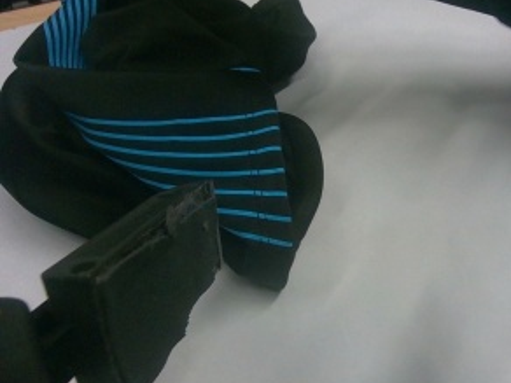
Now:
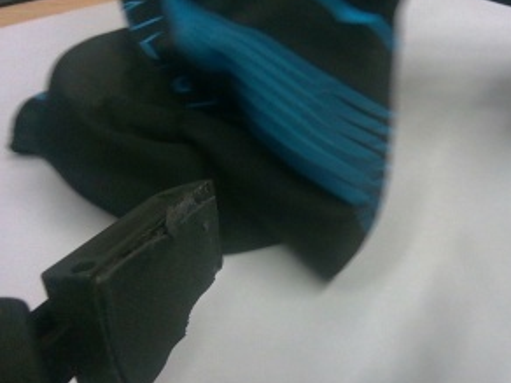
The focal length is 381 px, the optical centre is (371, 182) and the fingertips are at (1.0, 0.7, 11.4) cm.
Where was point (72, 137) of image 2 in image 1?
[23, 153]
